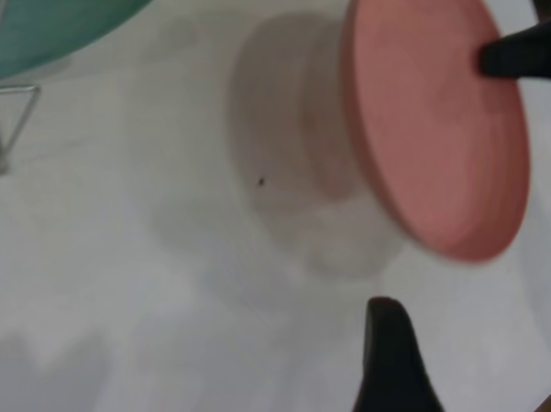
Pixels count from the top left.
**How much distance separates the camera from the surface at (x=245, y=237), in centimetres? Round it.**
30

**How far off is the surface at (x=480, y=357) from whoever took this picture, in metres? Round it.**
0.38

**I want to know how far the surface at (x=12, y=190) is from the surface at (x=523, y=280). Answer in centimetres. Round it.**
35

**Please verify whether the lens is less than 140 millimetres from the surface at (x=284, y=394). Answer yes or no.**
No

